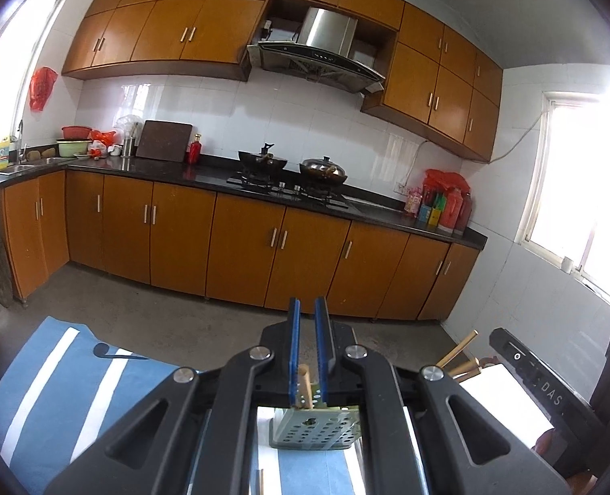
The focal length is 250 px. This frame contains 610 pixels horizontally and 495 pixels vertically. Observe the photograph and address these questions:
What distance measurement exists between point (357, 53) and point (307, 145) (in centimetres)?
90.2

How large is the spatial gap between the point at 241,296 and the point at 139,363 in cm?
116.4

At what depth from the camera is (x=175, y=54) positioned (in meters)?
1.017

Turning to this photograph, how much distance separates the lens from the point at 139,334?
1051mm

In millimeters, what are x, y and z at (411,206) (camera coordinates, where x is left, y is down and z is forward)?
(-883, -336, 1894)

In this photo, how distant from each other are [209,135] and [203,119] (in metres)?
0.142

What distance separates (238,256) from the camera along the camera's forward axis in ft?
4.484

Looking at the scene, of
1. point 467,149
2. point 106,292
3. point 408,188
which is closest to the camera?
point 106,292

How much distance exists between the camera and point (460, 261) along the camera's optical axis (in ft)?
5.272

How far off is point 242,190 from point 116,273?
3.436 ft

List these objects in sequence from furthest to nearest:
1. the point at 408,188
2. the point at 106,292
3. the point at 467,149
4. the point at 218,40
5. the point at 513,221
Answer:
1. the point at 408,188
2. the point at 467,149
3. the point at 513,221
4. the point at 106,292
5. the point at 218,40

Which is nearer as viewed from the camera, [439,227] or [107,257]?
[107,257]

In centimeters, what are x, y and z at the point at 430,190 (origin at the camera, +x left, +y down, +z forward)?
(-104.7, -47.3, 183.5)

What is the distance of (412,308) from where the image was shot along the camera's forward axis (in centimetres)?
170.8

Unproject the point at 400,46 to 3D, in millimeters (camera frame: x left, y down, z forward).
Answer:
(-643, -1355, 1165)

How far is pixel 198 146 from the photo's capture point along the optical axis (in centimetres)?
153.4

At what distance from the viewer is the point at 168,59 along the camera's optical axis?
3.347 feet

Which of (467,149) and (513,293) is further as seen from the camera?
(467,149)

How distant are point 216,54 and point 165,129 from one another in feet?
2.241

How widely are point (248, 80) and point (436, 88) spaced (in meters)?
1.356

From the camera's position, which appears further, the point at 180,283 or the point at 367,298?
the point at 367,298

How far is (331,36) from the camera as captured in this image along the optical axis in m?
1.157

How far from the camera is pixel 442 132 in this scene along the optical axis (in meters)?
1.436
